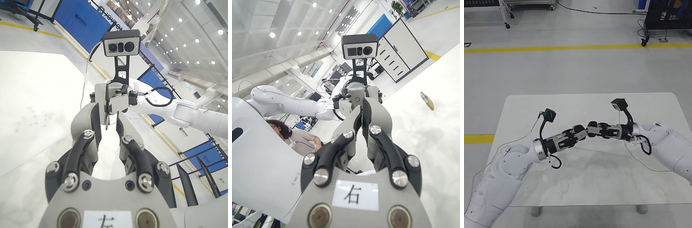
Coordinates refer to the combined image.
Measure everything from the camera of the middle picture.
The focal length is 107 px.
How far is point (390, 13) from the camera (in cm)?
530.1
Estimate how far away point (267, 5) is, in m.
2.533
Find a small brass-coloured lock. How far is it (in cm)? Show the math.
Pixel: (428, 101)
Opposite edges: (420, 92), (434, 109)
Size in pixels = sqrt((434 - 420)**2 + (109 - 92)**2) = 22 px
Physical size ~ 6.8 cm
Depth = focal length * physical size / size in pixels = 107 * 6.8 / 22 = 33.1 cm
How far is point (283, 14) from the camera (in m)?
3.193
